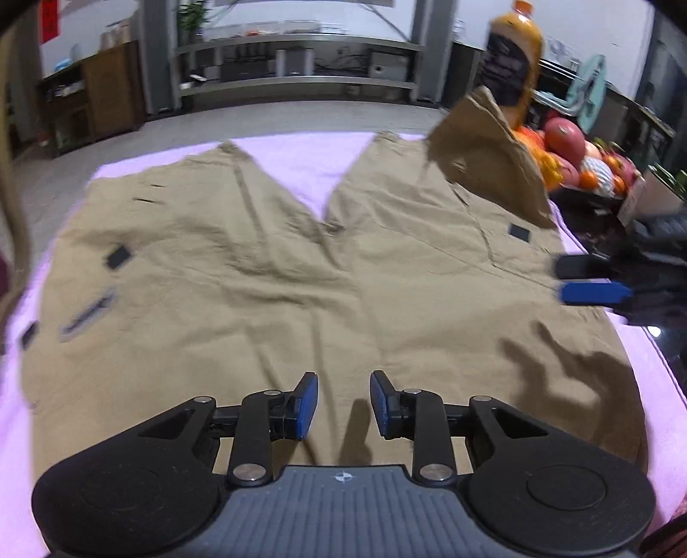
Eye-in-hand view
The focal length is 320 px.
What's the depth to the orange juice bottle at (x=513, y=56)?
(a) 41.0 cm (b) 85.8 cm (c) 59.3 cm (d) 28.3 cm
(d) 28.3 cm
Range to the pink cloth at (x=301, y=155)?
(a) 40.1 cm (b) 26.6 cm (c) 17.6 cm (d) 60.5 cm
(a) 40.1 cm
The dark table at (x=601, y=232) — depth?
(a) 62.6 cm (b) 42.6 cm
(b) 42.6 cm
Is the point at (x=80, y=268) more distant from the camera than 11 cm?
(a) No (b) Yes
(b) Yes
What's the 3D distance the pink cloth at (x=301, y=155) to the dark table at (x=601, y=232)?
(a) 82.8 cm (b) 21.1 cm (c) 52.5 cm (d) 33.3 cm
(c) 52.5 cm
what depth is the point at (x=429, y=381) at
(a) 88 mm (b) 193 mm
(b) 193 mm
